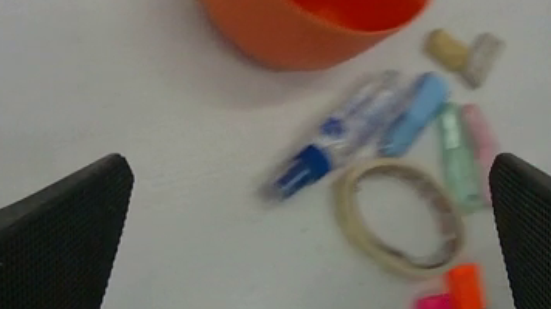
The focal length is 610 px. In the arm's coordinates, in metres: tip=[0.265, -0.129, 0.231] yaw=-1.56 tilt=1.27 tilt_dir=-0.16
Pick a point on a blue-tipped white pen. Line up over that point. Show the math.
Blue-tipped white pen: pixel (333, 138)
Where the gripper would land: (114, 273)
Offset right in the image ≈ 0.126 m
Offset up in the image ≈ 0.092 m
Image right, in the arm's axes = (cos(yaw), sin(yaw)) = (cos(-1.56), sin(-1.56)) = (0.011, -1.000)
Image up, in the arm's axes = (-sin(yaw), cos(yaw)) = (1.000, 0.011)
Move = offset right · image right + offset up · image up = 0.126 · (0.011, -1.000) + 0.092 · (1.000, 0.011) = (0.093, -0.125) m
New position = tip + move = (0.265, -0.129) + (0.093, -0.125) = (0.358, -0.254) m
Distance to move = √(0.093² + (-0.125)²) = 0.156 m
Already lined up (within 0.02 m)? 0.156 ≥ 0.02, so no
